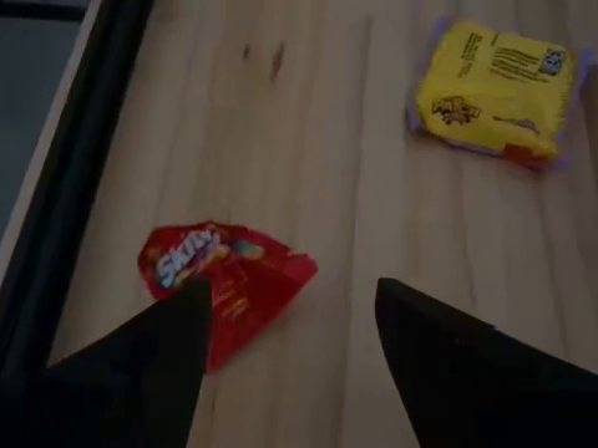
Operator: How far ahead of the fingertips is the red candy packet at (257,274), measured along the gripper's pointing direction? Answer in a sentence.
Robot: In the gripper's forward direction, the gap from the tips to the red candy packet at (257,274) measures 5.1cm.
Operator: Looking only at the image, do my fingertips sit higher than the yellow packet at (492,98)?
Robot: No.
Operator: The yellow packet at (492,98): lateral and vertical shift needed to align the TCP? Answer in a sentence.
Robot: Relative to where the gripper currently aims, the yellow packet at (492,98) lies 10.3cm right and 4.8cm up.
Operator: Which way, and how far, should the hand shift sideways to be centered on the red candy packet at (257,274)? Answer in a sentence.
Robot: In the left-right direction, the red candy packet at (257,274) is displaced from the claw by 1.2cm left.
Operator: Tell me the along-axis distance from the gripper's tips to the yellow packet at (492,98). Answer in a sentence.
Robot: The forward distance from the fingertips along the tool axis to the yellow packet at (492,98) is 11.1cm.
